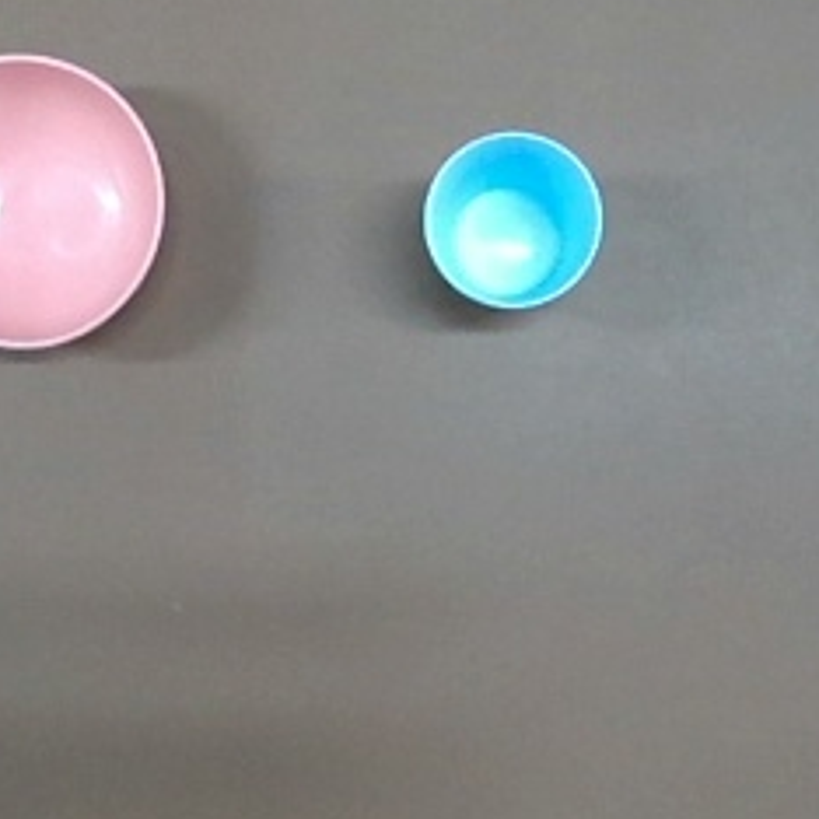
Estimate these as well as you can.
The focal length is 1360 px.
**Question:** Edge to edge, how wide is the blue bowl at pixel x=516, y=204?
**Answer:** 0.081m

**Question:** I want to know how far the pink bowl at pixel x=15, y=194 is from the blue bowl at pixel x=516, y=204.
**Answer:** 0.243m

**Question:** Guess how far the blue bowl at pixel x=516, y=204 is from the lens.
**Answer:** 0.654m

